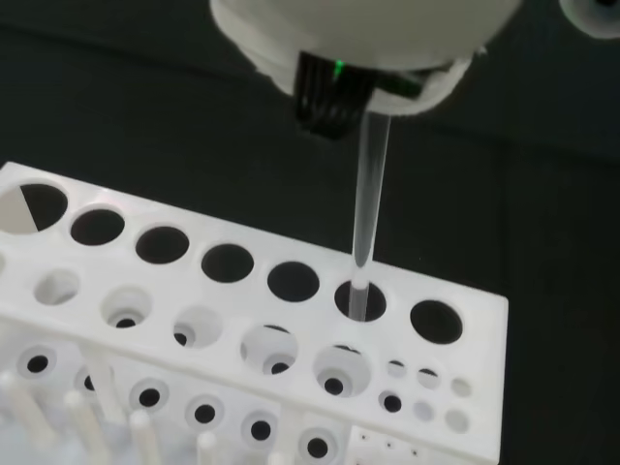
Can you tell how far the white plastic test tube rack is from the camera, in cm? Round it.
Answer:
22 centimetres
